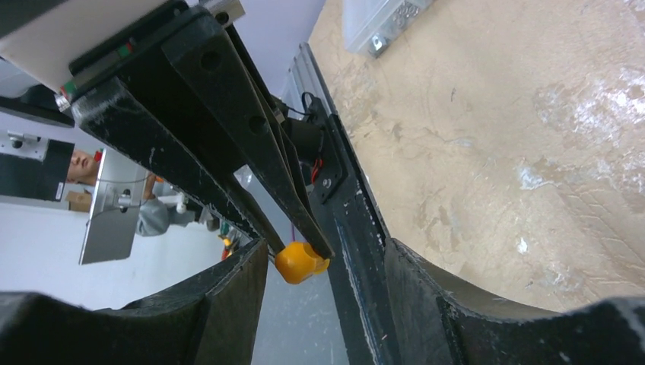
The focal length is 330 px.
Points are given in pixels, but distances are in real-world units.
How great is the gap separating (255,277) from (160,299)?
0.05 m

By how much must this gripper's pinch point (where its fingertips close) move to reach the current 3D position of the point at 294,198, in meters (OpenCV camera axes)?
(-0.014, -0.021, 0.010)

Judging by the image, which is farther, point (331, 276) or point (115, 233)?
point (115, 233)

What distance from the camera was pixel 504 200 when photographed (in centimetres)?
24.2

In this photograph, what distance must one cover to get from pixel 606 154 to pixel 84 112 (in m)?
0.26

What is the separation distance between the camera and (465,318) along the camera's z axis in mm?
61

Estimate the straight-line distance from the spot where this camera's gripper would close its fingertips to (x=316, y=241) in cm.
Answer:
1.7

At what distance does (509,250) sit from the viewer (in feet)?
0.76

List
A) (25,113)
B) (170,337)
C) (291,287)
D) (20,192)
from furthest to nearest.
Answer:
(20,192), (291,287), (25,113), (170,337)

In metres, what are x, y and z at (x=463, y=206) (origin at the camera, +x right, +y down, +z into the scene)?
(0.112, 0.016, 0.273)

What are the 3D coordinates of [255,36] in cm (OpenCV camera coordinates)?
(-14.9, -30.9, 67.3)

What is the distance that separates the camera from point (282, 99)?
0.76 m

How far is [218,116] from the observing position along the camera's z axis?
13.4 centimetres

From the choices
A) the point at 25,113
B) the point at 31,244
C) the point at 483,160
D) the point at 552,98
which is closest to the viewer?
the point at 552,98

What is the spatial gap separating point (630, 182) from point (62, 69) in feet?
0.89

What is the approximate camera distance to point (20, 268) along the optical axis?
2183 millimetres

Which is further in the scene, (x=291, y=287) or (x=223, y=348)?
(x=291, y=287)

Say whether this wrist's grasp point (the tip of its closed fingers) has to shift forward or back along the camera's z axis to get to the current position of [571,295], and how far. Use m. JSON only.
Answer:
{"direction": "forward", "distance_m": 0.046}

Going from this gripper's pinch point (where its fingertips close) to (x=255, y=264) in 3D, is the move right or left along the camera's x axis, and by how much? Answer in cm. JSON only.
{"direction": "left", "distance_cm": 2.5}

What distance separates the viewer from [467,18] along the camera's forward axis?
304 millimetres

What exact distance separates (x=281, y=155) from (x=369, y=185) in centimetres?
25.1

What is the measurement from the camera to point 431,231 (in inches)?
11.78

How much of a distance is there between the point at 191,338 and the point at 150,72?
0.10 metres

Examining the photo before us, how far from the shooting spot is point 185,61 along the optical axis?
0.383 ft

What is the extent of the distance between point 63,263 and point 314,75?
2670 mm

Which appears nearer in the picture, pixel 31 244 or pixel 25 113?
pixel 25 113

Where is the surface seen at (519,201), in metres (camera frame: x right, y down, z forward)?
(0.135, 0.010, 0.232)
